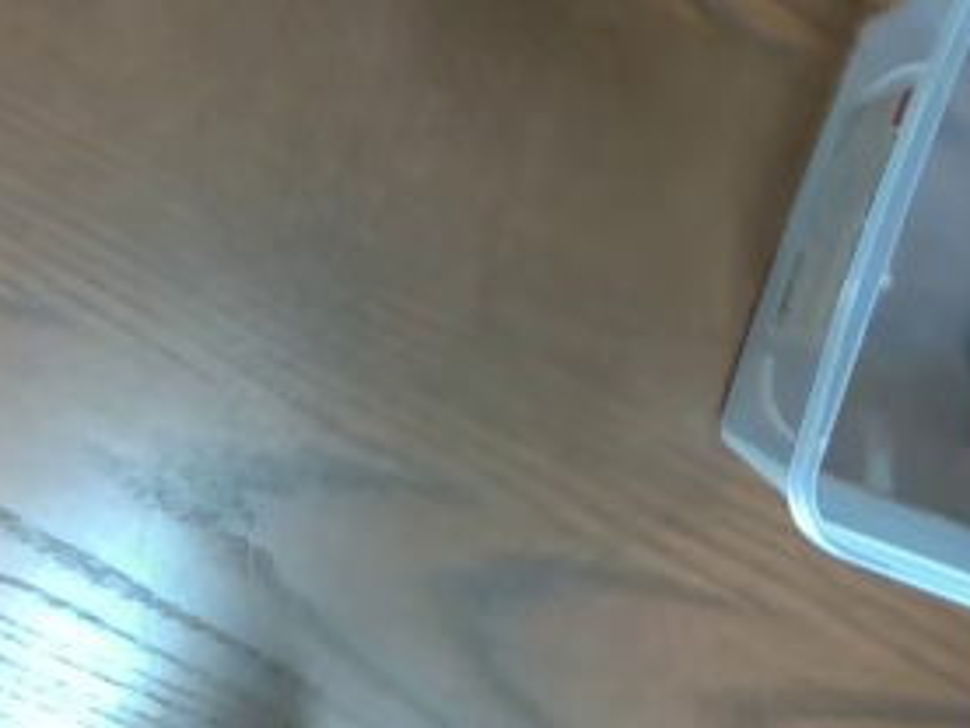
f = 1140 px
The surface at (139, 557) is 0.000 m above the work surface.
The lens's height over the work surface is 0.385 m.
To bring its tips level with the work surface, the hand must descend 0.291 m.
